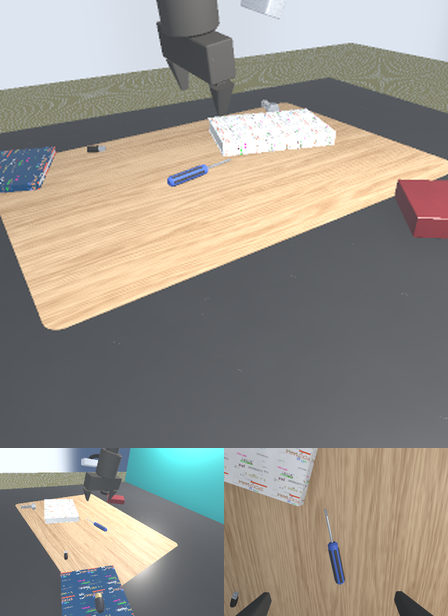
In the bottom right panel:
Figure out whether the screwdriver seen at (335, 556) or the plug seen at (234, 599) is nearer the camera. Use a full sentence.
Of the two, the plug seen at (234, 599) and the screwdriver seen at (335, 556), the one nearest the camera is the screwdriver.
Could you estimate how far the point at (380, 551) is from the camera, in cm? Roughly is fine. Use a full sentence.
Looking through the camera, the point at (380, 551) is about 24 cm away.
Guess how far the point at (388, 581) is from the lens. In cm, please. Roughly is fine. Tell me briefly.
The point at (388, 581) is at a depth of 26 cm.
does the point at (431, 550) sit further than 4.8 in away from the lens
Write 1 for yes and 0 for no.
1
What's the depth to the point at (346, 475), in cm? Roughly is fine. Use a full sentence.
Measured from the camera, the point at (346, 475) is 21 cm away.
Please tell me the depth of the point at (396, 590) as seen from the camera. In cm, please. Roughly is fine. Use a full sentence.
In this image, the depth of the point at (396, 590) is roughly 26 cm.
